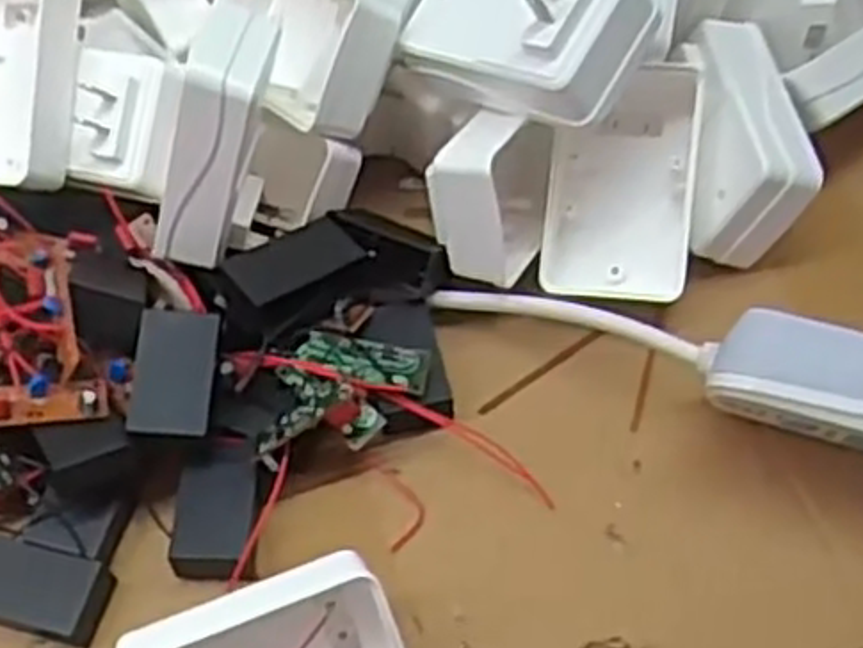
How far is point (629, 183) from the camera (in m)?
0.447
